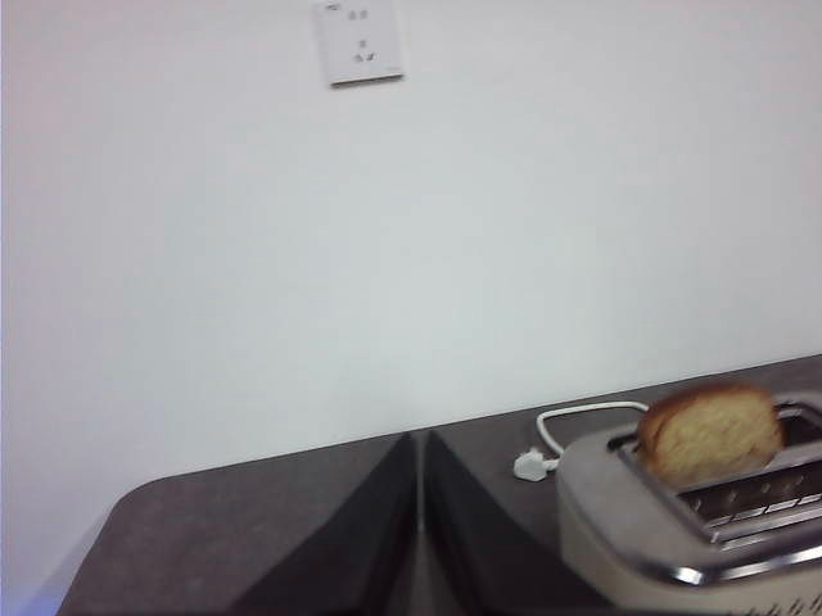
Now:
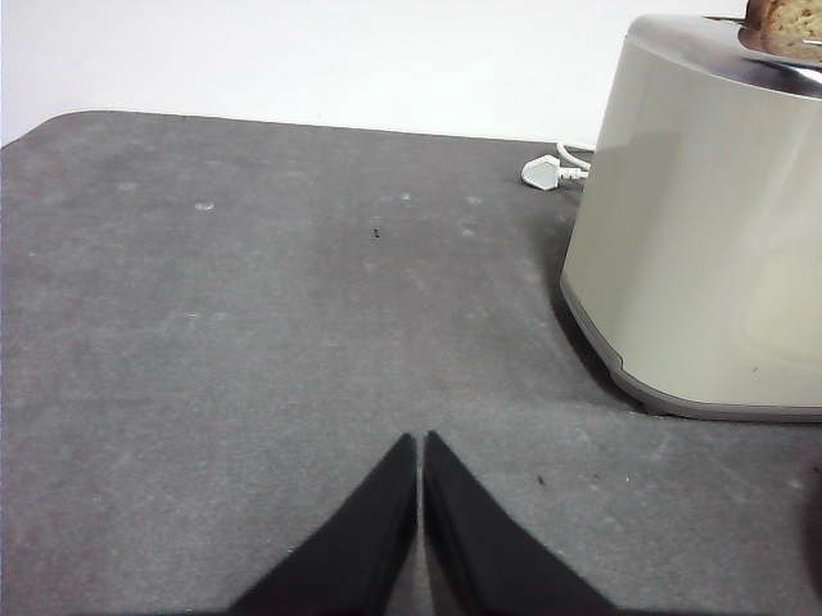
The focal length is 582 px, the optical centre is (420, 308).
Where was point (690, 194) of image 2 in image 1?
out of view
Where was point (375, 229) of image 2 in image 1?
hidden
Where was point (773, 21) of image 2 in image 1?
[659, 451]
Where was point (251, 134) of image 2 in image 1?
[280, 474]
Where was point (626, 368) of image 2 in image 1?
out of view
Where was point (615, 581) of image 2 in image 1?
out of view
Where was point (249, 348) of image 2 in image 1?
out of view
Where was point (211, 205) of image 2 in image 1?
hidden
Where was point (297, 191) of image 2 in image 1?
hidden
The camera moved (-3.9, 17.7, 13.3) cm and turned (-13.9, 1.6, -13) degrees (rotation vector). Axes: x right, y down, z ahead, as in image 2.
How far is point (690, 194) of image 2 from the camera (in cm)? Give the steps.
In image 1: out of view, so can't triangulate
Depth by eye ≈ 25.8 cm
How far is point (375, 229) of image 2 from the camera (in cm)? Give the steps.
In image 1: hidden, so can't triangulate
Depth by eye ≈ 48.6 cm
